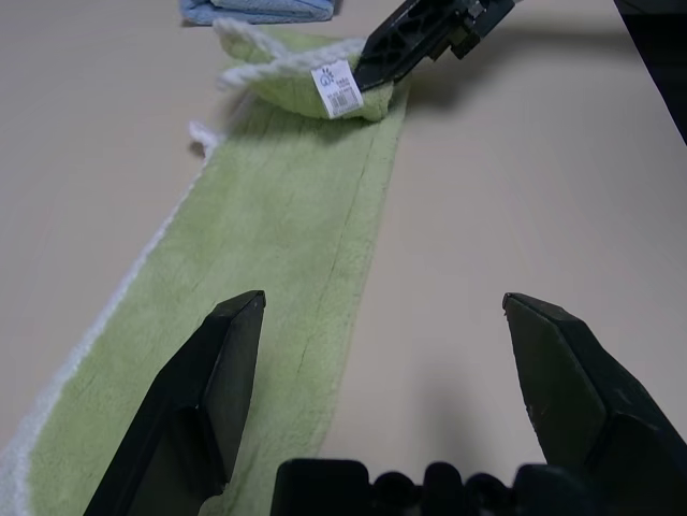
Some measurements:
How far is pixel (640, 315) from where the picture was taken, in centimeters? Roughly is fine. About 19 centimeters.
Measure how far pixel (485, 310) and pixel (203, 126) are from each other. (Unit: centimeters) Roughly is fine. About 24 centimeters.
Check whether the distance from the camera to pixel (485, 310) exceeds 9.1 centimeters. Yes.
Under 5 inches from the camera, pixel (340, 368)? No.
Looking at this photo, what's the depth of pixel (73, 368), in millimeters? About 197 millimeters.
